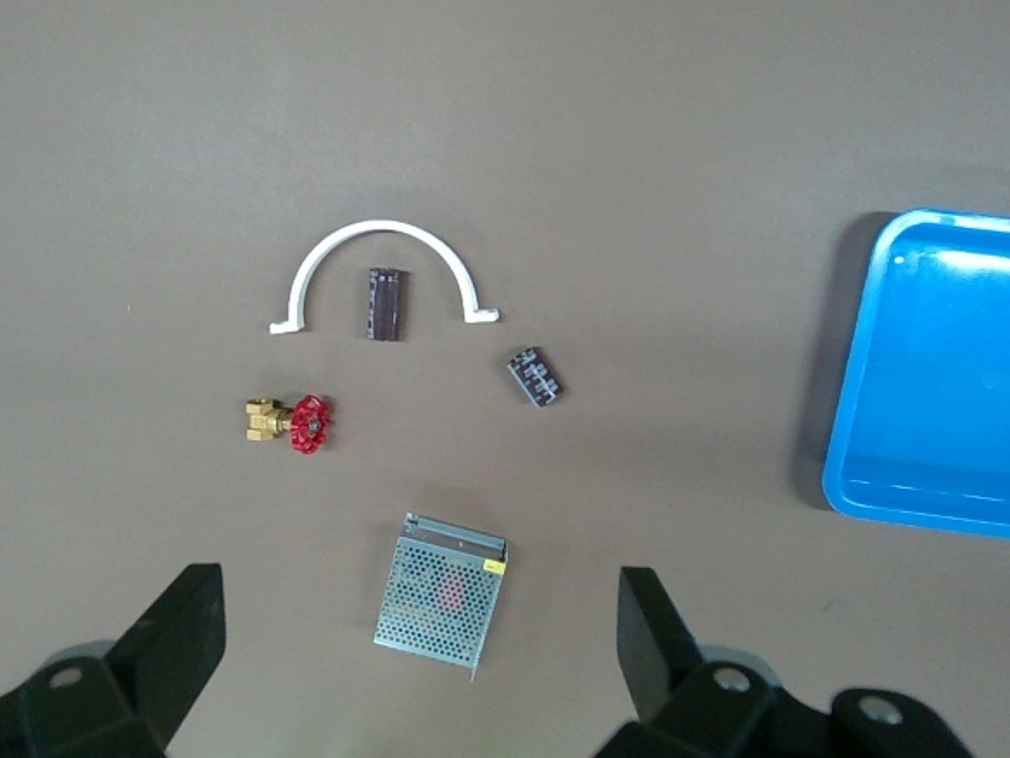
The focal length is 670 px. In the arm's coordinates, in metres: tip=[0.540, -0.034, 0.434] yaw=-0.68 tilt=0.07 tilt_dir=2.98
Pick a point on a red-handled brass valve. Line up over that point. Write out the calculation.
Red-handled brass valve: at (306, 422)
Spot straight below the gripper: (481, 359)
Error right in the picture ≈ -0.152 m
Error up in the picture ≈ -0.048 m
Picture right, in the arm's axes = (cos(yaw), sin(yaw)) = (cos(-0.68), sin(-0.68)) = (0.778, -0.629)
Picture up, in the arm's axes = (-sin(yaw), cos(yaw)) = (0.629, 0.778)
Move = error right · picture right + error up · picture up = -0.152 · (0.778, -0.629) + (-0.048) · (0.629, 0.778) = (-0.148, 0.058) m
Target = tip + move = (0.540, -0.034) + (-0.148, 0.058) = (0.392, 0.024) m
Distance to move = √((-0.148)² + 0.058²) = 0.159 m
Lined up before moving (within 0.02 m)? 0.159 ≥ 0.02, so no
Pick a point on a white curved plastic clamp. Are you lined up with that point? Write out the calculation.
White curved plastic clamp: at (475, 316)
Spot straight below the gripper: (481, 359)
Error right in the picture ≈ -0.004 m
Error up in the picture ≈ 0.040 m
Picture right, in the arm's axes = (cos(yaw), sin(yaw)) = (cos(-0.68), sin(-0.68)) = (0.778, -0.629)
Picture up, in the arm's axes = (-sin(yaw), cos(yaw)) = (0.629, 0.778)
Move = error right · picture right + error up · picture up = -0.004 · (0.778, -0.629) + 0.040 · (0.629, 0.778) = (0.022, 0.034) m
Target = tip + move = (0.540, -0.034) + (0.022, 0.034) = (0.562, 0.000) m
Distance to move = √(0.022² + 0.034²) = 0.040 m
Lined up (within 0.02 m)? 0.040 ≥ 0.02, so no
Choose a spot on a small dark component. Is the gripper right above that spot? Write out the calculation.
Small dark component: at (529, 365)
Spot straight below the gripper: (481, 359)
Error right in the picture ≈ 0.041 m
Error up in the picture ≈ -0.002 m
Picture right, in the arm's axes = (cos(yaw), sin(yaw)) = (cos(-0.68), sin(-0.68)) = (0.778, -0.629)
Picture up, in the arm's axes = (-sin(yaw), cos(yaw)) = (0.629, 0.778)
Move = error right · picture right + error up · picture up = 0.041 · (0.778, -0.629) + (-0.002) · (0.629, 0.778) = (0.031, -0.027) m
Target = tip + move = (0.540, -0.034) + (0.031, -0.027) = (0.571, -0.061) m
Distance to move = √(0.031² + (-0.027)²) = 0.041 m
Lined up (within 0.02 m)? 0.041 ≥ 0.02, so no
